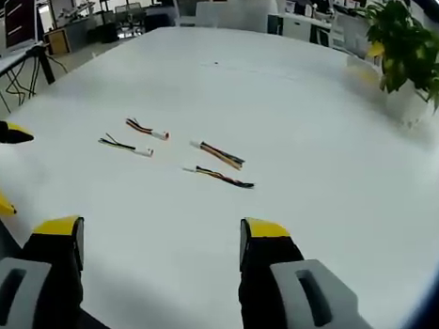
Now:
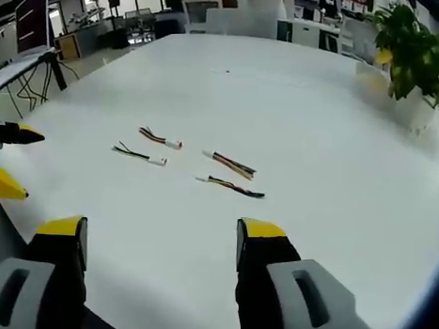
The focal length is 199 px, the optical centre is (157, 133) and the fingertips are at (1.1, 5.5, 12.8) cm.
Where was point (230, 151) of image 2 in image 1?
[218, 142]
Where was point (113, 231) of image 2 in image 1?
[102, 225]
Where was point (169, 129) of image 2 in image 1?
[156, 120]
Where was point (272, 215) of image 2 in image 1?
[262, 208]
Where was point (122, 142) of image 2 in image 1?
[109, 134]
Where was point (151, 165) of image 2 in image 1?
[138, 156]
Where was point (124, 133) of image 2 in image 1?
[111, 125]
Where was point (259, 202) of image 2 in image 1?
[249, 192]
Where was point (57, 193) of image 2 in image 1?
[46, 187]
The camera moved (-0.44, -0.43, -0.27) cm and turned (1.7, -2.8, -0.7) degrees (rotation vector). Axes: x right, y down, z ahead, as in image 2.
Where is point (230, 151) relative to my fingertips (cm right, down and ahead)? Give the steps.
In image 1: (218, 142)
Lens distortion: small
With the camera's turn undone = (218, 142) rotated by (-1.7, 2.8, 0.7) degrees = (229, 149)
Parallax in y = 149 - 151 = -2 px, too small to triangulate
Depth ~ 28.2 cm
Right of the camera ~ 10.8 cm
Down from the camera ~ 2.7 cm
From the fingertips = (right, down, depth) - fingertips = (10.8, 2.7, 28.2) - (1.1, 5.5, 12.8) = (9.7, -2.8, 15.4) cm
Between the fingers? no
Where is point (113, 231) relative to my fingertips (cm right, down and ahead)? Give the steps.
In image 1: (102, 225)
Lens distortion: too large to triangulate
Depth ~ 20.9 cm
Right of the camera ~ -5.2 cm
Down from the camera ~ 11.5 cm
From the fingertips = (right, down, depth) - fingertips = (-5.2, 11.5, 20.9) - (1.1, 5.5, 12.8) = (-6.3, 6.0, 8.1) cm
Between the fingers? no
